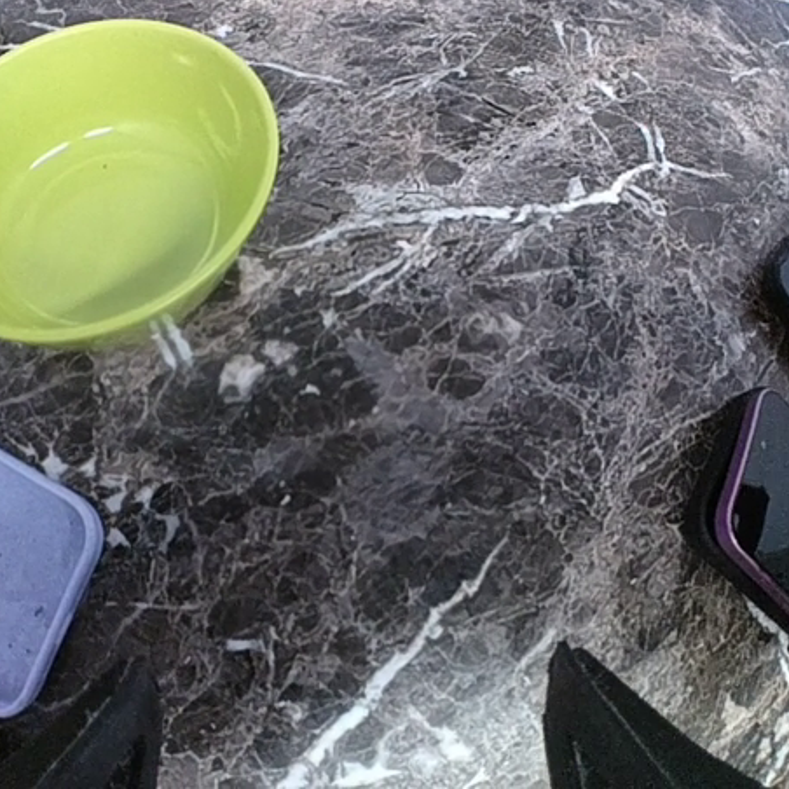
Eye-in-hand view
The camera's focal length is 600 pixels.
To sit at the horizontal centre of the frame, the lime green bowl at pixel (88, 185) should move right.
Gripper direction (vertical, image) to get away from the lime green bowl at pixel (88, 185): down.
